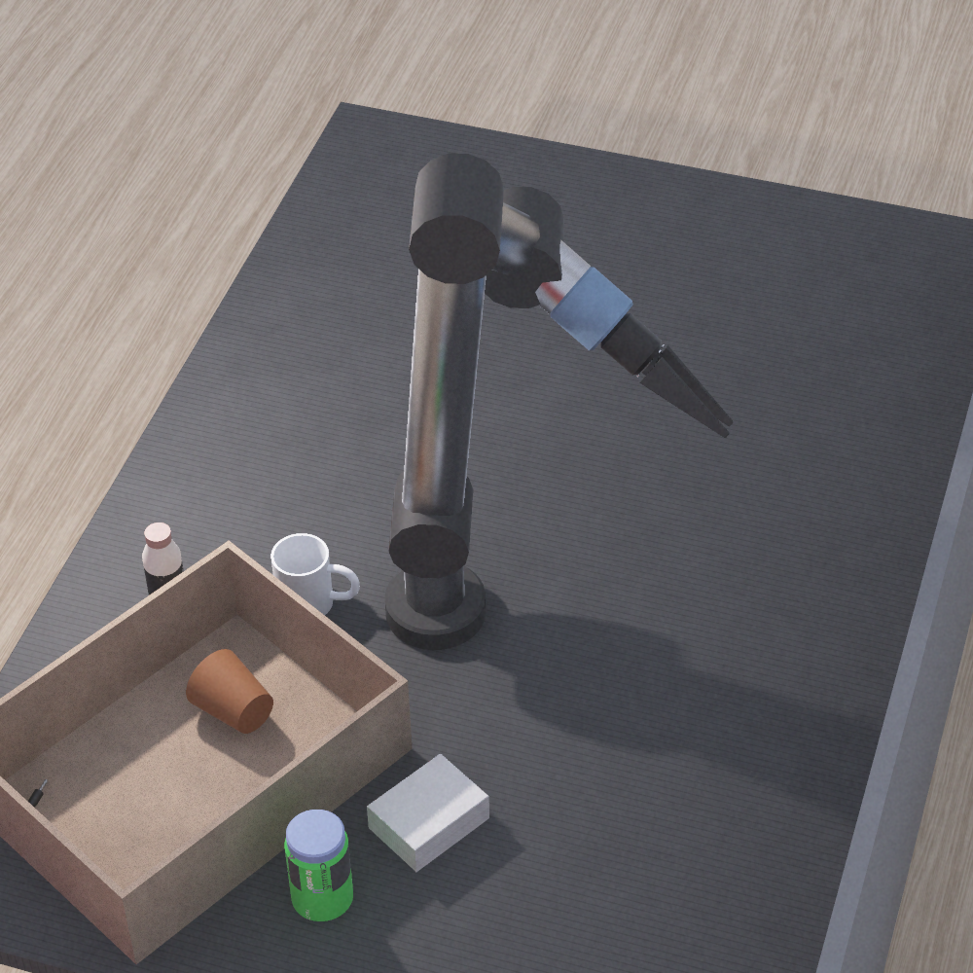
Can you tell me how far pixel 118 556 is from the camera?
2983mm

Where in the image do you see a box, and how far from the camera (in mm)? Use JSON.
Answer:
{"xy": [428, 812], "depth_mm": 2655}

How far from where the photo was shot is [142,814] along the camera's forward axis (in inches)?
106.60

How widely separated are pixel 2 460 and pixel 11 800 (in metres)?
1.468

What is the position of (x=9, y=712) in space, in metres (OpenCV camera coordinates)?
(-0.522, 0.248, 2.687)

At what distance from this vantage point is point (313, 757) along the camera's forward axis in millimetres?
2621

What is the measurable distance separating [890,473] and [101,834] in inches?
42.19

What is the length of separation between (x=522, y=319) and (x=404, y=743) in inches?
29.18

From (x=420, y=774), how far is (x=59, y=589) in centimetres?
54.4

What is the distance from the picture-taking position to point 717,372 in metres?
3.191

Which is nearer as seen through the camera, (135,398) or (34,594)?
(34,594)

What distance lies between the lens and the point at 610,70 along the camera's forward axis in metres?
4.688

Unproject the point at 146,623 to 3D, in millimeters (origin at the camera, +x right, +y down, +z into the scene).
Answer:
(-386, 155, 2786)

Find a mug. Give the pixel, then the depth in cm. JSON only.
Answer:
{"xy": [310, 570], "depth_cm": 293.2}

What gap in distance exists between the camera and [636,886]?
8.639ft

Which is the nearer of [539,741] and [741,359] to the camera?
[539,741]

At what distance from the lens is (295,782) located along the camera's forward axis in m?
2.621

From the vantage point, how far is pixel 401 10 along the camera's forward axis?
15.872ft

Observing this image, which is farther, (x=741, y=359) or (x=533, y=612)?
(x=741, y=359)
